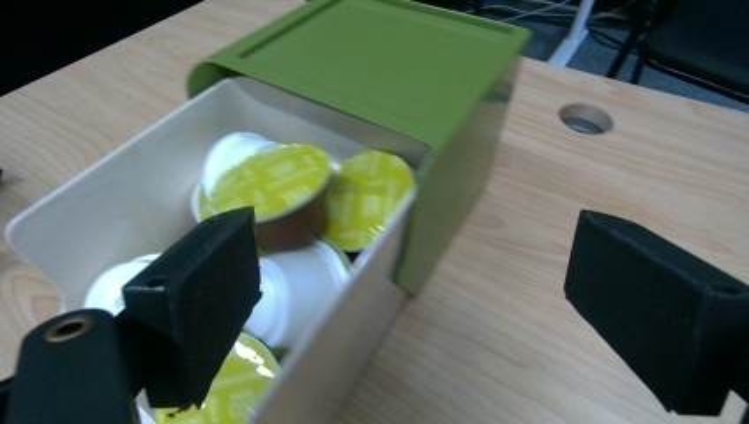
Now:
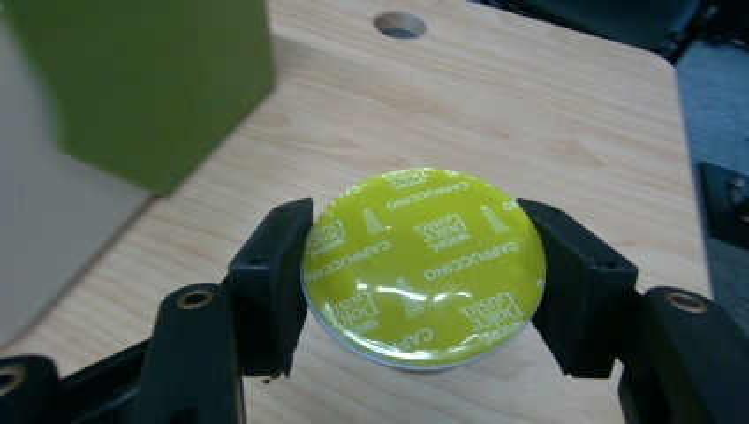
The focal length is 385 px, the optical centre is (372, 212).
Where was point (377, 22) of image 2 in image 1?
[561, 114]
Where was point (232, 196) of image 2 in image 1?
[470, 300]
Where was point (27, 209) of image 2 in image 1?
[367, 327]
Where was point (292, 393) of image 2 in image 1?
out of view
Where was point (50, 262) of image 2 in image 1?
[359, 361]
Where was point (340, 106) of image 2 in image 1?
[547, 209]
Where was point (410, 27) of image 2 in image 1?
[591, 117]
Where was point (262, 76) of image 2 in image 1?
[483, 183]
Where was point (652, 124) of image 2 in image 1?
out of view
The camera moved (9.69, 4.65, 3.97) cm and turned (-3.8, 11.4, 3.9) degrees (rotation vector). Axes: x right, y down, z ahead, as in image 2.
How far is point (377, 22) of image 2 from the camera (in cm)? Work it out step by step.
Same point in image 1: (561, 114)
Lens distortion: small
Corrected for the turn = (561, 114) rotated by (3.8, -11.4, -3.9) degrees = (469, 85)
Parallax in x = 469 - 377 = 92 px
Pixels from centre = 469 - 372 = 97 px
Depth = (focal length * move right - pixels from centre * move ahead) / parallax = (385 * 9.69 - 97 * 3.97) / 92 = (3730.65 - 385.09) / 92 = 3345.56 / 92 = 36.4 cm
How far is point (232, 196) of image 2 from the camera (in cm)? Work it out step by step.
Same point in image 1: (470, 300)
Lens distortion: small
Corrected for the turn = (470, 300) rotated by (3.8, -11.4, -3.9) degrees = (395, 267)
Parallax in x = 395 - 232 = 163 px
Pixels from centre = 395 - 372 = 23 px
Depth = (focal length * move right - pixels from centre * move ahead) / parallax = (385 * 9.69 - 23 * 3.97) / 163 = (3730.65 - 91.31) / 163 = 3639.34 / 163 = 22.3 cm
